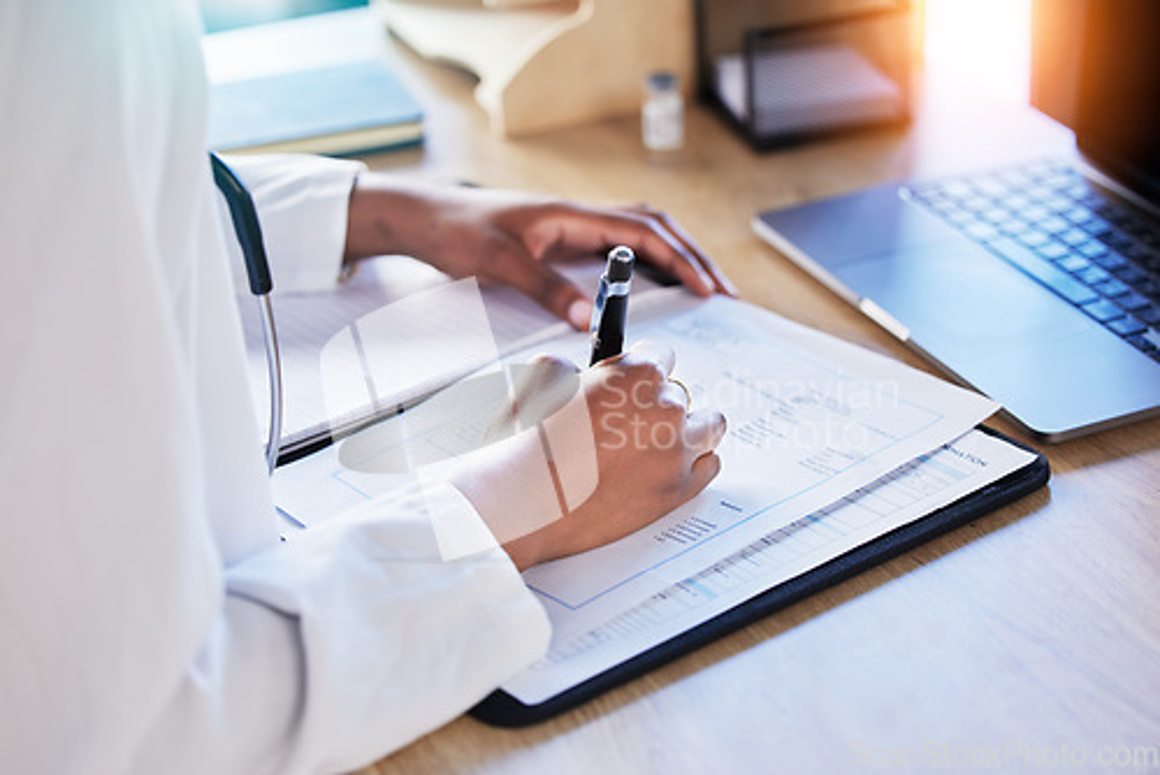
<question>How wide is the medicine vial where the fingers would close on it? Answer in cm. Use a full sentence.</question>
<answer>Edge to edge, the medicine vial spans 2.9 cm.</answer>
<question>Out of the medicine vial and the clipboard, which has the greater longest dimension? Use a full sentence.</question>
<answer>When sizing up the medicine vial and the clipboard, the larger one is the clipboard.</answer>
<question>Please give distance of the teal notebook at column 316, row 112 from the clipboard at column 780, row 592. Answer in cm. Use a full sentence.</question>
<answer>The direct distance between the teal notebook at column 316, row 112 and the clipboard at column 780, row 592 works out to 62.9 cm.</answer>
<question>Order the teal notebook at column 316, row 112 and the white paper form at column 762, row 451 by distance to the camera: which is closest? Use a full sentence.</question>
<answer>Out of the teal notebook at column 316, row 112 and the white paper form at column 762, row 451, closest to the camera is the white paper form.</answer>
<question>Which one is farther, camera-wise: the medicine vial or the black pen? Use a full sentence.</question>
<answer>Out of the medicine vial and the black pen, the one further from the camera is the medicine vial.</answer>
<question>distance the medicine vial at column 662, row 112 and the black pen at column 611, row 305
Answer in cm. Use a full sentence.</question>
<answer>The 3D distance between the medicine vial at column 662, row 112 and the black pen at column 611, row 305 comes to 38.4 cm.</answer>
